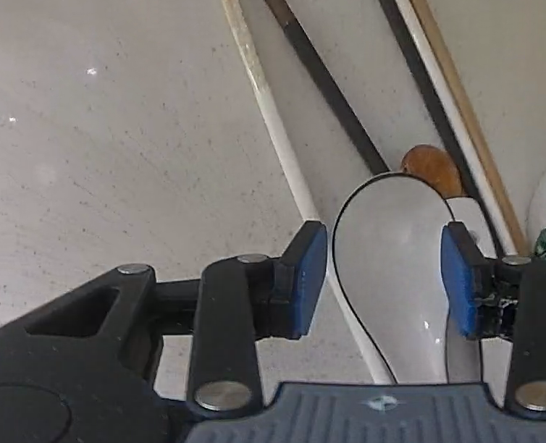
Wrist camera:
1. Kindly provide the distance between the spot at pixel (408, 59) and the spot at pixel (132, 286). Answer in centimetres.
Approx. 17 centimetres.
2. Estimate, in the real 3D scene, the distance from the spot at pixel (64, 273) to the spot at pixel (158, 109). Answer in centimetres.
Approx. 7 centimetres.
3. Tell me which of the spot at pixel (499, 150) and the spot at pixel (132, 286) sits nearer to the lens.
The spot at pixel (132, 286).
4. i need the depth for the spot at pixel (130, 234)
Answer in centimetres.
Approx. 20 centimetres.
